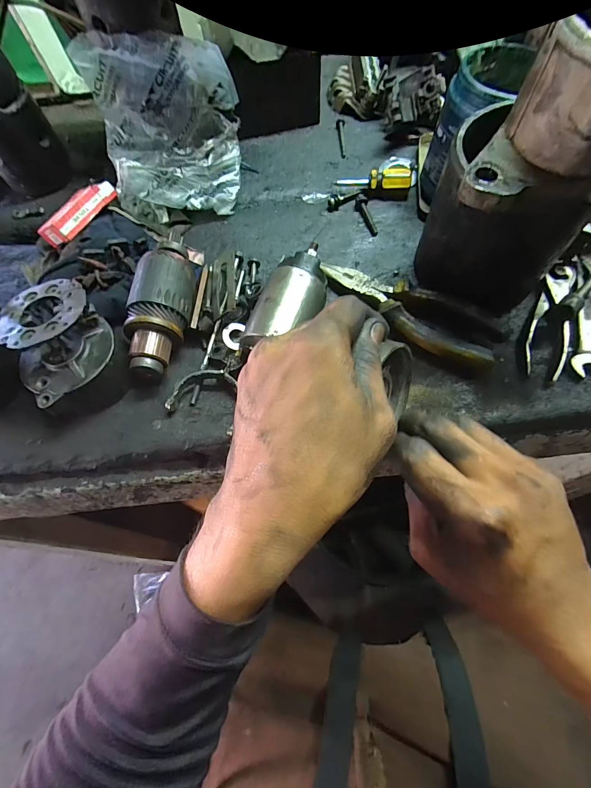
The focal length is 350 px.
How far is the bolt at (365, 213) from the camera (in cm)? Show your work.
Edge pixels: (359, 194), (373, 237)
Actual size parallel to the image plane ≈ 4.8 cm
Apparent size = √((373 − 359)² + (237 − 194)²) = 45 px
Depth = focal length × actual size / apparent size = 350 × 4.8 / 45 = 37.3 cm
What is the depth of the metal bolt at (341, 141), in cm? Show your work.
Edge pixels: (339, 118), (341, 158)
Actual size parallel to the image plane ≈ 4.8 cm
Apparent size = √((341 − 339)² + (158 − 118)²) = 40 px
Depth = focal length × actual size / apparent size = 350 × 4.8 / 40 = 42.0 cm
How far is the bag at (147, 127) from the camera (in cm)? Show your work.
Edge pixels: (154, 31), (219, 216)
Actual size parallel to the image plane ≈ 19.8 cm
Apparent size = √((219 − 154)² + (216 − 31)²) = 196 px
Depth = focal length × actual size / apparent size = 350 × 19.8 / 196 = 35.4 cm
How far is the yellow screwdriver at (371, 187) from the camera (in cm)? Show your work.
Edge pixels: (335, 183), (411, 183)
Actual size parallel to the image plane ≈ 8.1 cm
Apparent size = 411 − 335 = 76 px
Depth = focal length × actual size / apparent size = 350 × 8.1 / 76 = 37.3 cm
